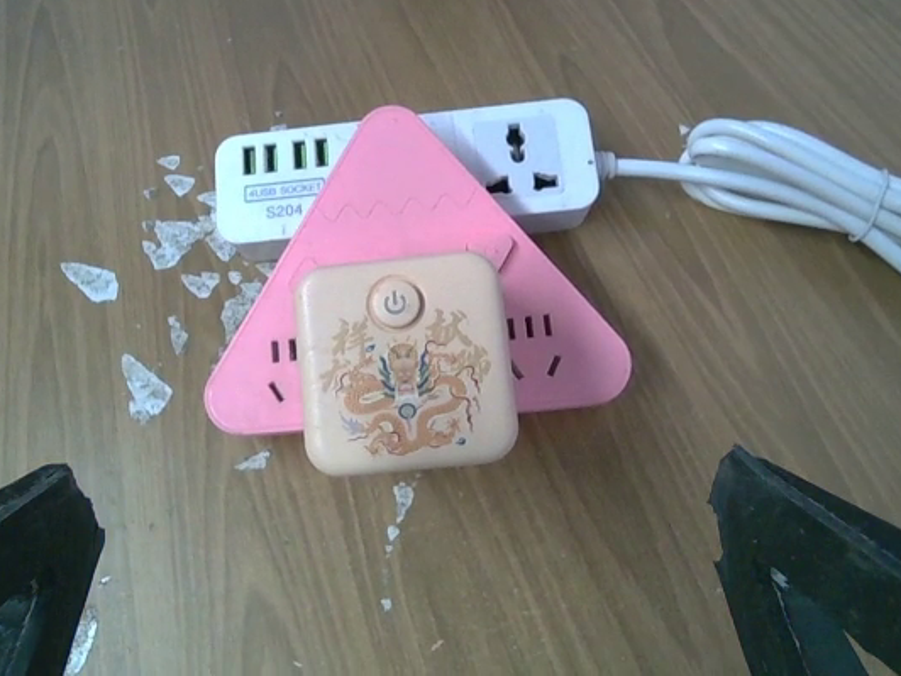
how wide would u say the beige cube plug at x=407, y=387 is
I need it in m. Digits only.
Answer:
0.055
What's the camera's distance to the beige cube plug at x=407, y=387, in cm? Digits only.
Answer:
17.2
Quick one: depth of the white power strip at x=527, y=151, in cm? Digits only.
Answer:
27.4
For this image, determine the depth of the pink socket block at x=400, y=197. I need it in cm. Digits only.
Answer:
24.1
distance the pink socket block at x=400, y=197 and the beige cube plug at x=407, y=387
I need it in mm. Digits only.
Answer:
89
